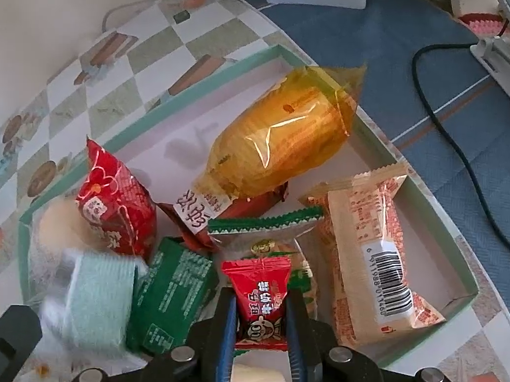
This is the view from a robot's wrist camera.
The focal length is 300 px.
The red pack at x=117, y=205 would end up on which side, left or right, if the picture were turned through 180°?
right

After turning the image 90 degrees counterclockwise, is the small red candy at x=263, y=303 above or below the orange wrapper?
below

